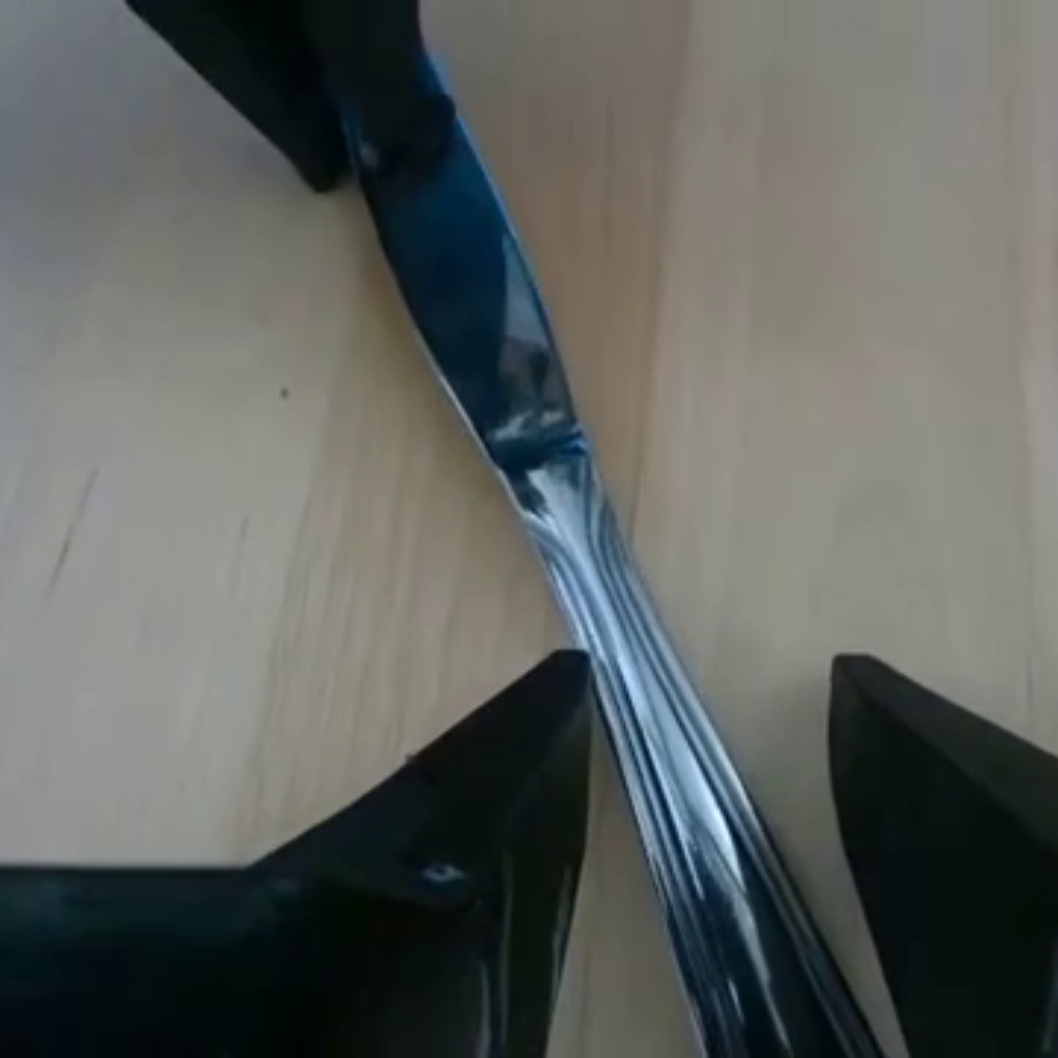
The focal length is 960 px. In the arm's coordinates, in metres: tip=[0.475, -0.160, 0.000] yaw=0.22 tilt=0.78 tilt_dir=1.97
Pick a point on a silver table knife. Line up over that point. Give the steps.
Silver table knife: at (536, 468)
Spot straight below the gripper: (692, 704)
Error right in the image ≈ -0.017 m
Error up in the image ≈ 0.028 m
Image right, in the arm's axes = (cos(yaw), sin(yaw)) = (cos(0.22), sin(0.22)) = (0.976, 0.218)
Image up, in the arm's axes = (-sin(yaw), cos(yaw)) = (-0.218, 0.976)
Move = error right * image right + error up * image up = -0.017 * (0.976, 0.218) + 0.028 * (-0.218, 0.976) = (-0.023, 0.024) m
New position = tip + move = (0.475, -0.160) + (-0.023, 0.024) = (0.452, -0.136) m
Distance to move = sqrt((-0.023)^2 + 0.024^2) = 0.033 m
Lined up before the move (within 0.02 m)? 0.033 >= 0.02, so no
